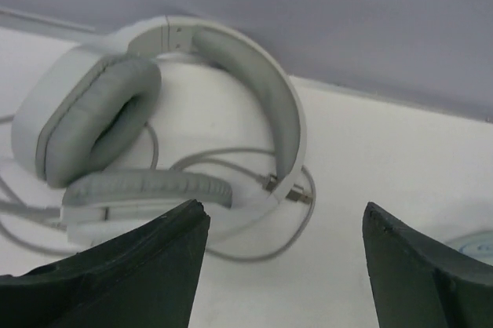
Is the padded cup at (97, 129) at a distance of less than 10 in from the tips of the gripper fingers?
Yes.
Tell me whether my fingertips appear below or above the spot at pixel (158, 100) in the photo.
Below.
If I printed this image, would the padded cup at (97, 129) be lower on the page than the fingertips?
No.
